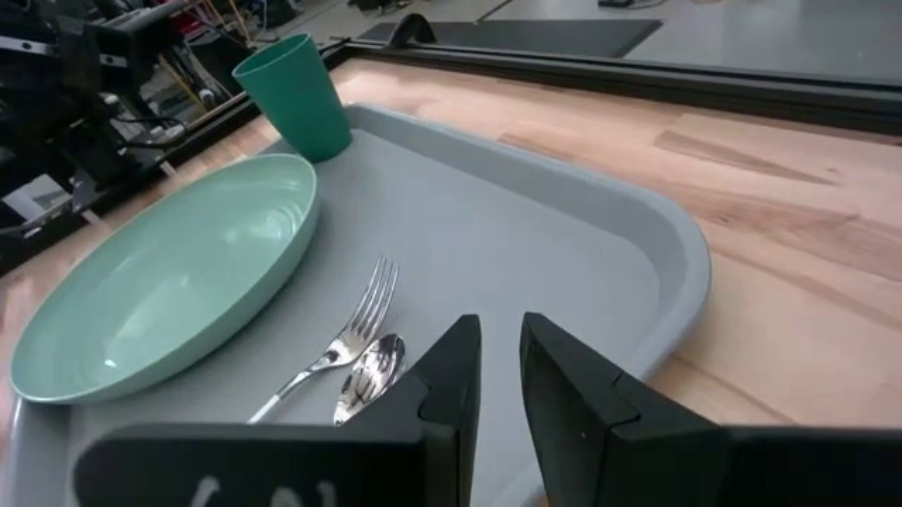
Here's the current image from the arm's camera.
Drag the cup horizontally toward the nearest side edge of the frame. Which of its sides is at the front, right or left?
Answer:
left
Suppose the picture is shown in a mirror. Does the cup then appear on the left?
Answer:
no
